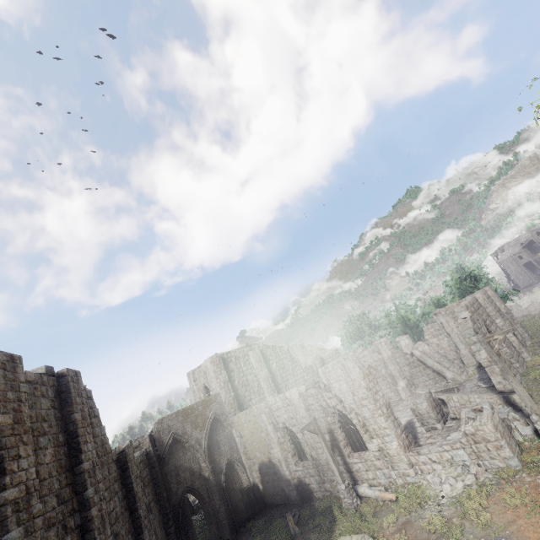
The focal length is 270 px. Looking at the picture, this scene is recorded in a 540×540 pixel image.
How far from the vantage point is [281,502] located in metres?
21.4

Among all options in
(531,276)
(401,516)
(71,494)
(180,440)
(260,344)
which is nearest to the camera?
(71,494)

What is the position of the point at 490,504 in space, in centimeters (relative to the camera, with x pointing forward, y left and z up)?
(1002, -819, -869)

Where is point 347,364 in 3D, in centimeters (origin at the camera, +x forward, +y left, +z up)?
(3209, -918, -1118)

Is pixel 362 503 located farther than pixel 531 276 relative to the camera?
No

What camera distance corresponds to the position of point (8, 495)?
7250 millimetres

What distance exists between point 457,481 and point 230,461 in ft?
58.8

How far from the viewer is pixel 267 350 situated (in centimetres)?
3250

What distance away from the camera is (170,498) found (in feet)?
63.3

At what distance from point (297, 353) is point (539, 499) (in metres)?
36.2

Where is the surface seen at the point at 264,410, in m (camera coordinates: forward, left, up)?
(22.23, 0.45, -11.57)

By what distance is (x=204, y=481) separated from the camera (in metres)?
21.3

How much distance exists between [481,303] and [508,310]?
5.88 meters

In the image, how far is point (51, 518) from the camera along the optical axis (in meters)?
8.98

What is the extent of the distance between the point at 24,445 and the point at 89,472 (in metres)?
4.11

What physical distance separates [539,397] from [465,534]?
1046 centimetres

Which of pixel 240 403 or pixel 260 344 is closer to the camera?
pixel 240 403

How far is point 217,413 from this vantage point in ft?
81.1

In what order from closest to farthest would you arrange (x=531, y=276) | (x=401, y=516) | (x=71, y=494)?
(x=71, y=494) < (x=401, y=516) < (x=531, y=276)

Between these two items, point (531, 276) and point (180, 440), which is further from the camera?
point (531, 276)

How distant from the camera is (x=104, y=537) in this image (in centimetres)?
1066

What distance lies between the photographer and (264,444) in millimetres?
22391

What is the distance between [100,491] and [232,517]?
47.2 feet
